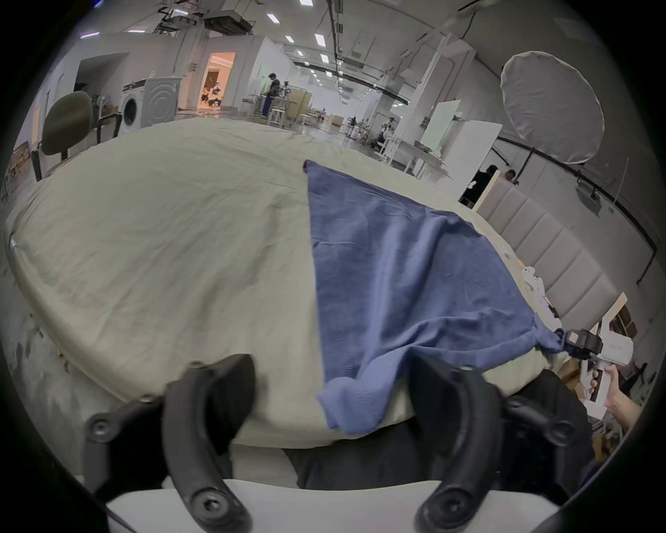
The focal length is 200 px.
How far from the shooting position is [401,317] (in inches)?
6.69

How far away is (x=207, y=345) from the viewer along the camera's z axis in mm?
104

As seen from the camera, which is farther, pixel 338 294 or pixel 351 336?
pixel 338 294

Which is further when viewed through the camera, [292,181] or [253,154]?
[253,154]

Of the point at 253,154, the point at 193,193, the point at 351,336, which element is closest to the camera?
the point at 351,336

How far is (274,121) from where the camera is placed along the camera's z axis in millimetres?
3670

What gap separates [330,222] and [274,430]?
0.742 ft

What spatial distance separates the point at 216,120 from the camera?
2.190 ft

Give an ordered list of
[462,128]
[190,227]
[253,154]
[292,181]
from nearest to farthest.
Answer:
[190,227] → [292,181] → [253,154] → [462,128]

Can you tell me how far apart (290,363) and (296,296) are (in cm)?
5.7

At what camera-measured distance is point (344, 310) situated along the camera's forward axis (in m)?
0.16

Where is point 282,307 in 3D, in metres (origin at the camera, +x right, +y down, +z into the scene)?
(-0.039, 0.031, 0.146)

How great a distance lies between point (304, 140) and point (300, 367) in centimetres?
83.5

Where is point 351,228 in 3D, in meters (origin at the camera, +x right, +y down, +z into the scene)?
(0.024, -0.052, 0.256)

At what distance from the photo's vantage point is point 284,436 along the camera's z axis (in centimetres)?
8.5

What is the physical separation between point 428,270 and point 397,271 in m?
0.07

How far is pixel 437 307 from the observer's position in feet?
0.67

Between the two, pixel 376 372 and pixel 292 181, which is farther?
pixel 292 181

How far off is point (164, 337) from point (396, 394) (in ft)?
0.53

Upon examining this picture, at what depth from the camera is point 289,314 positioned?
14.5 cm

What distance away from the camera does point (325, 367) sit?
0.401 ft

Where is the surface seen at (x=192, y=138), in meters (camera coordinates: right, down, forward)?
(-0.390, -0.356, 0.377)

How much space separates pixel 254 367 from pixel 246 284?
0.221 feet
